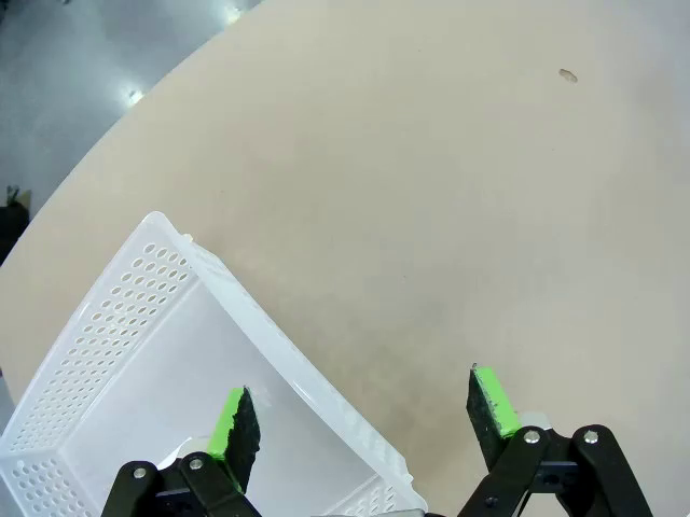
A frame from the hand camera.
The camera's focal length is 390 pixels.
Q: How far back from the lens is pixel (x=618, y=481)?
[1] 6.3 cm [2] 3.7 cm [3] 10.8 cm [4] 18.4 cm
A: [1] 6.3 cm
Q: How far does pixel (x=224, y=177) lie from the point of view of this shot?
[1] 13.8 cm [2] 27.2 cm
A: [2] 27.2 cm
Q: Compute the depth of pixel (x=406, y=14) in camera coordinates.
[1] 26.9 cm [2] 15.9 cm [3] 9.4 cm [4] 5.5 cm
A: [1] 26.9 cm
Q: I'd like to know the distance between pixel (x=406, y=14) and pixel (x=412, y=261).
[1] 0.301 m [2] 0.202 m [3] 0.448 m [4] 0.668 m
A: [2] 0.202 m
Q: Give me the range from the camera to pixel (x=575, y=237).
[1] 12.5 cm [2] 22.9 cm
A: [2] 22.9 cm
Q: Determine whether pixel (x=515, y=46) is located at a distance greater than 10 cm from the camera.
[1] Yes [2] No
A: [1] Yes
